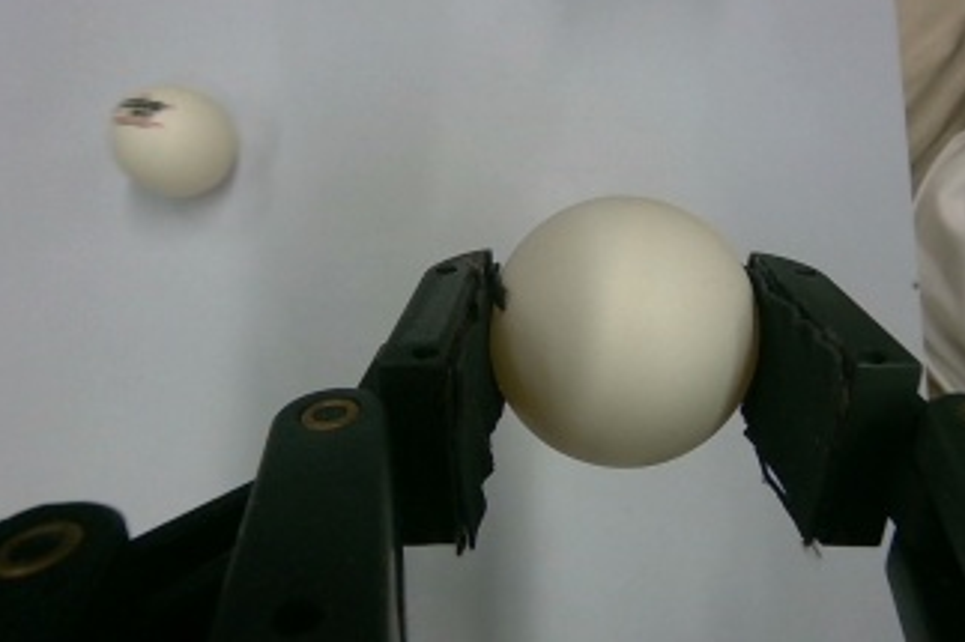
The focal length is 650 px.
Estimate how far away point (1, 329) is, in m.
0.242
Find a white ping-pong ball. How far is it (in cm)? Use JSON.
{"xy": [174, 135], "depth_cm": 22.0}
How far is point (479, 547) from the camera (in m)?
0.226
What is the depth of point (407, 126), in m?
0.256
